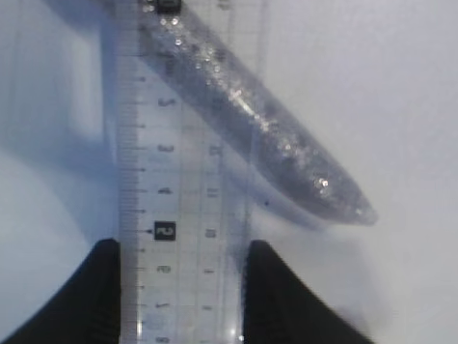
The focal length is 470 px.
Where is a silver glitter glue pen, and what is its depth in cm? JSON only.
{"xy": [210, 78], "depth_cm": 10.3}
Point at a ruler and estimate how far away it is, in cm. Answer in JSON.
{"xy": [183, 206], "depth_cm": 11.6}
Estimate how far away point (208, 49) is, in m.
0.102
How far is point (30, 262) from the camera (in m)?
0.128
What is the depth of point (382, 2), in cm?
10.4
